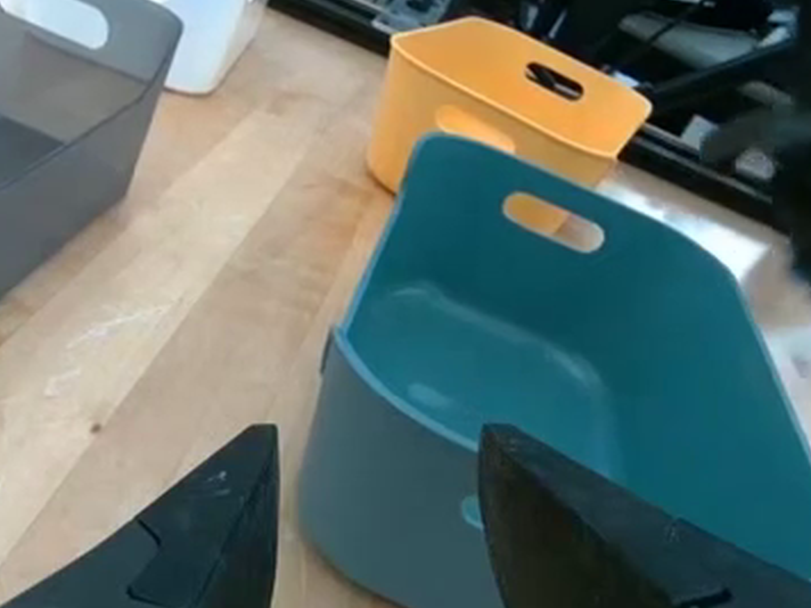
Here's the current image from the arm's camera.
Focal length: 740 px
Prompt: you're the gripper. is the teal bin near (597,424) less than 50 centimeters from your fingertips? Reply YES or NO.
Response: YES

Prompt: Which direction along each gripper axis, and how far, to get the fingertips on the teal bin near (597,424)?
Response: 12.0 centimeters right, 9.2 centimeters down, 20.0 centimeters forward

